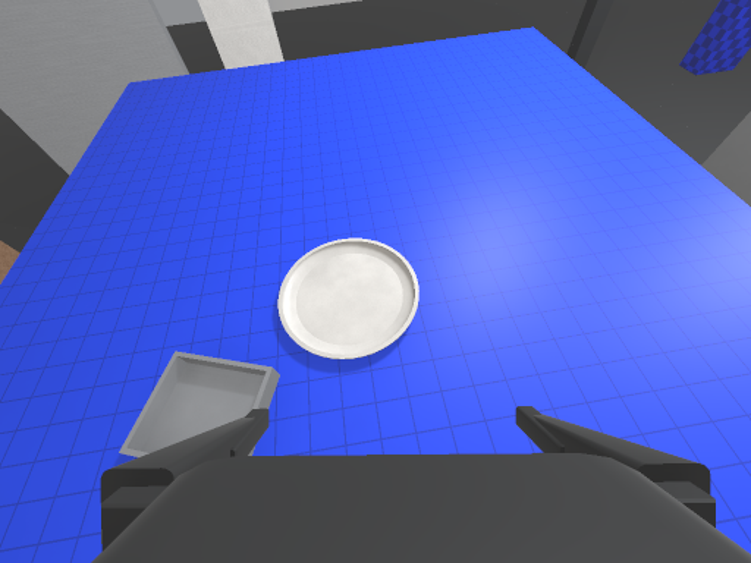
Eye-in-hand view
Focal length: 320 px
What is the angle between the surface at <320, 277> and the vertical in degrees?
90

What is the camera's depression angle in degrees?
56

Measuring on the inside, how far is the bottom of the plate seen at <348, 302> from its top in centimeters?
0.9

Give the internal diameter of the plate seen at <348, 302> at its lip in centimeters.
15.9

